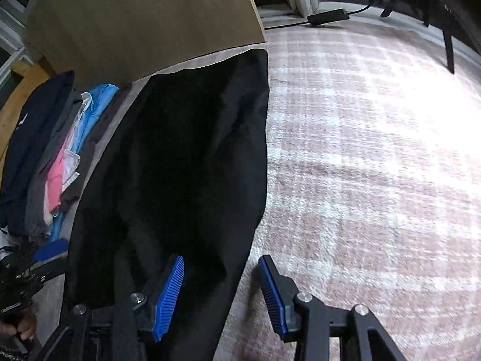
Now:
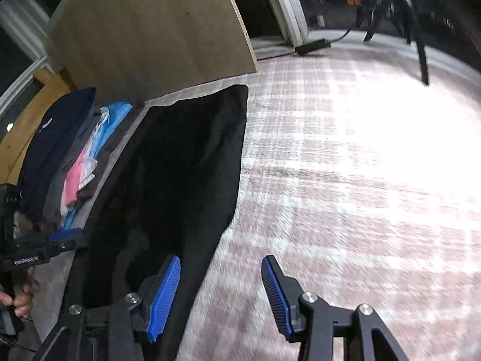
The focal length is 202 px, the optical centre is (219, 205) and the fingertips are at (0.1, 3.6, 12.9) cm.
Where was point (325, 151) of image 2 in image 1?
[368, 143]
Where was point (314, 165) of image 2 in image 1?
[357, 161]
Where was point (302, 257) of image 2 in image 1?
[349, 285]
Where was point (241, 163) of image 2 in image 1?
[266, 152]
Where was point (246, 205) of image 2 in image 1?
[276, 215]
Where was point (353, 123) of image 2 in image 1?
[393, 109]
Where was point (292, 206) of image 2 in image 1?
[336, 218]
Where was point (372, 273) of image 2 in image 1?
[419, 298]
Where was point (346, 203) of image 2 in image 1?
[397, 214]
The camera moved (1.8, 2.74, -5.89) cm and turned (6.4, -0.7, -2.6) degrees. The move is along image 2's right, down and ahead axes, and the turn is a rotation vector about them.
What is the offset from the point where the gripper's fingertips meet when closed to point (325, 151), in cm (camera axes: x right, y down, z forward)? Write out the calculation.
Match in image 1: (368, 143)
Lens distortion: too large to triangulate
Depth ≈ 20.2 cm
Right of the camera ≈ 12.0 cm
Down from the camera ≈ -6.1 cm
Offset = (right, down, depth) - fingertips = (12.0, -6.1, 20.2) - (0.1, 3.6, 12.9) = (11.9, -9.7, 7.3) cm
Between the fingers? no
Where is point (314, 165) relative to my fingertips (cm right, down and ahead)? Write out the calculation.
Match in image 1: (357, 161)
Lens distortion: too large to triangulate
Depth ≈ 20.2 cm
Right of the camera ≈ 10.4 cm
Down from the camera ≈ -4.4 cm
Offset = (right, down, depth) - fingertips = (10.4, -4.4, 20.2) - (0.1, 3.6, 12.9) = (10.3, -8.0, 7.3) cm
Between the fingers? no
